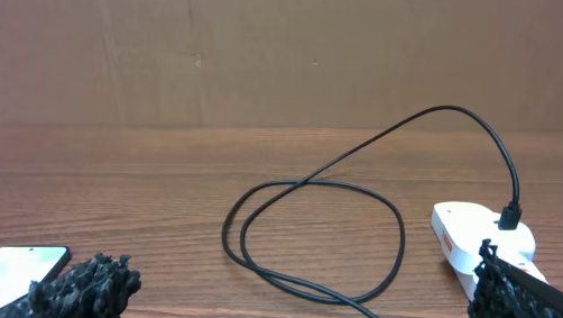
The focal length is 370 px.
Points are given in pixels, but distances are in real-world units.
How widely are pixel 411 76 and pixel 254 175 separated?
307mm

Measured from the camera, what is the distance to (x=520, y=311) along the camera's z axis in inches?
2.98

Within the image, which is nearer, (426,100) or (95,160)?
(95,160)

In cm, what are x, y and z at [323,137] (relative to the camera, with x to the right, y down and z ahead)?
(7.0, -3.6, 59.8)

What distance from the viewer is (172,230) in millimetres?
401

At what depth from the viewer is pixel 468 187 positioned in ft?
1.50

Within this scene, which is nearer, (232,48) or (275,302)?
(275,302)

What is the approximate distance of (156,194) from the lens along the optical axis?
18.26 inches

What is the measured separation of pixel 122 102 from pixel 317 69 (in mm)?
343

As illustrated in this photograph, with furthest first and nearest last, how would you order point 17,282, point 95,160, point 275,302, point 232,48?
point 232,48
point 95,160
point 17,282
point 275,302

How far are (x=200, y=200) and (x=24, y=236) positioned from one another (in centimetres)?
18.2

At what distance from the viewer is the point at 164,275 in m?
0.35

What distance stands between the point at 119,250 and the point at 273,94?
344 mm

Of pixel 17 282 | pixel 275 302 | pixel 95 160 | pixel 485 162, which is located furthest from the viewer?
pixel 95 160

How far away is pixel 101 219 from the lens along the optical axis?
16.67 inches

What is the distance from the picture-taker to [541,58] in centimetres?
55.1

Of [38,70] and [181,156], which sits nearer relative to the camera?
[181,156]

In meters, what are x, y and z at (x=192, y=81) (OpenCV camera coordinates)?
(-0.149, -0.131, 0.617)

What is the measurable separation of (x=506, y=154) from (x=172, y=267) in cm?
31.8

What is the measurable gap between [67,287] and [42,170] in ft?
1.76

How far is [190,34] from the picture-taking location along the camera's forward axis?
22.89 inches

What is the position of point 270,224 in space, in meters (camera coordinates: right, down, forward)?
(-0.011, 0.071, 0.406)

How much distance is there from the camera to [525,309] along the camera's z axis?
7.4 centimetres
